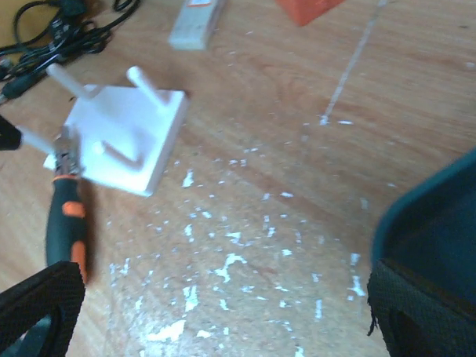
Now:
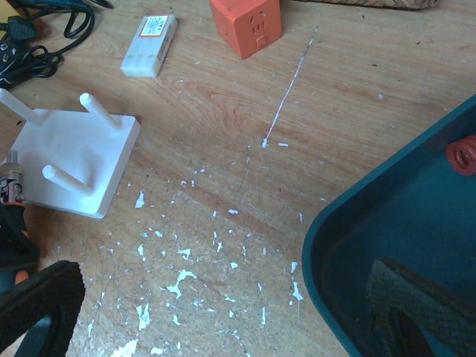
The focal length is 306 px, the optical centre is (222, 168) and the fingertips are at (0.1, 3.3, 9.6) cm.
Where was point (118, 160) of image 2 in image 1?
[165, 137]
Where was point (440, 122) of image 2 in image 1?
out of view
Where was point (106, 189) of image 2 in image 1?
[154, 167]
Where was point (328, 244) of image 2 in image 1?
[397, 237]
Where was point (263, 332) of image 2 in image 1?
[317, 326]
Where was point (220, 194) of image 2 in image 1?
[273, 176]
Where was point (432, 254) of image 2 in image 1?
out of view
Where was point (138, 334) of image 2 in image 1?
[185, 315]
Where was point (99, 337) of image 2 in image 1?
[147, 314]
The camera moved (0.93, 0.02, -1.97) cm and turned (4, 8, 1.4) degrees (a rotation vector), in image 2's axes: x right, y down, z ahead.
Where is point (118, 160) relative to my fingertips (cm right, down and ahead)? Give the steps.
Match in image 1: (165, 137)
Lens distortion: small
Corrected for the turn = (165, 137) rotated by (-4, -8, -1.4) degrees = (119, 160)
Parallax in x = 119 − 118 = 1 px, too small to triangulate
Estimated depth ≈ 33.2 cm
Right of the camera = (x − centre x) × depth ÷ focal length = (118 − 222) × 33.2 ÷ 306 = -11.3 cm
Down from the camera = (y − centre y) × depth ÷ focal length = (160 − 168) × 33.2 ÷ 306 = -0.9 cm
Offset = (right, down, depth) − fingertips = (-11.3, -0.9, 33.2) − (0.1, 3.3, 9.6) = (-11.4, -4.2, 23.6) cm
If I closed now, would that point be between the fingertips? no
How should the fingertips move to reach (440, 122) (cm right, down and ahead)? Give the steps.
Match in image 1: out of view, so can't triangulate
Estimated depth ≈ 21.5 cm
Right of the camera ≈ 15.6 cm
Down from the camera ≈ -3.3 cm
Offset = (right, down, depth) − fingertips = (15.6, -3.3, 21.5) − (0.1, 3.3, 9.6) = (15.5, -6.6, 11.9) cm
If I closed now, would that point be between the fingertips? no
